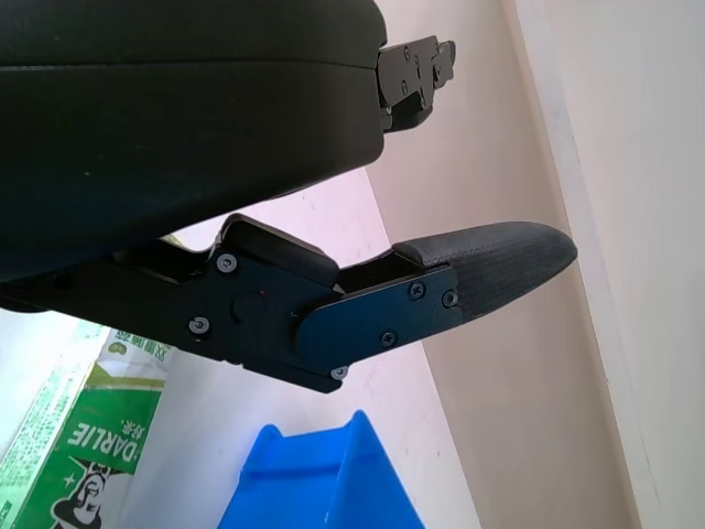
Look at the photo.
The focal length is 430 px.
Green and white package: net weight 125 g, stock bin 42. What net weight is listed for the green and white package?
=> The listed net weight is 125 g.
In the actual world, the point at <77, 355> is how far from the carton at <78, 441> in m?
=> Approximately 0.030 meters.
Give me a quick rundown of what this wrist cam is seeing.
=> A black robot gripper with bolted finger links and a ribbed dark fingertip reaches across the frame from the left. Below it are a green and white DARLIE package at lower left and a bright blue object at the bottom, both against a pale surface. The right side is plain beige and off-white surfaces.
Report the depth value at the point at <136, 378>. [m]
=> Approximately 0.158 meters.
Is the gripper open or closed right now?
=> The gripper is open, with a clear gap between its fingers.
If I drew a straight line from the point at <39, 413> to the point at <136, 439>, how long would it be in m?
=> Approximately 0.032 meters.
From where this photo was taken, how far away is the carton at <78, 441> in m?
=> Approximately 0.135 meters.
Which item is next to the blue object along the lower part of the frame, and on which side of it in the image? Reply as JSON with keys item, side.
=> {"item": "green and white package", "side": "left"}
